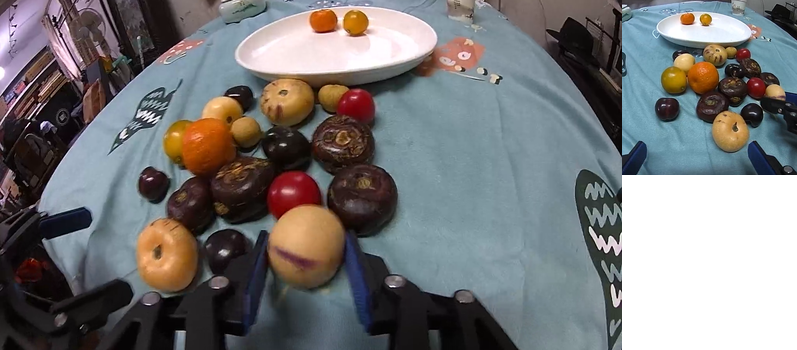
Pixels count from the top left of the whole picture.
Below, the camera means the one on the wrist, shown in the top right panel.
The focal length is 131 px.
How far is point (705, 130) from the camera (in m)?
0.160
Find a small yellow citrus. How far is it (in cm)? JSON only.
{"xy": [705, 19], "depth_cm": 33.1}
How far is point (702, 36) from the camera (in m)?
0.305
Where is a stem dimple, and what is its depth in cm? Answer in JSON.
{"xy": [735, 127], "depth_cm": 13.6}
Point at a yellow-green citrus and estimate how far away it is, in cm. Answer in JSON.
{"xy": [674, 79], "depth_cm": 17.5}
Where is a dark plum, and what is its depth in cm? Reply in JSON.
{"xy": [667, 109], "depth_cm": 15.8}
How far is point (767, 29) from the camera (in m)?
0.364
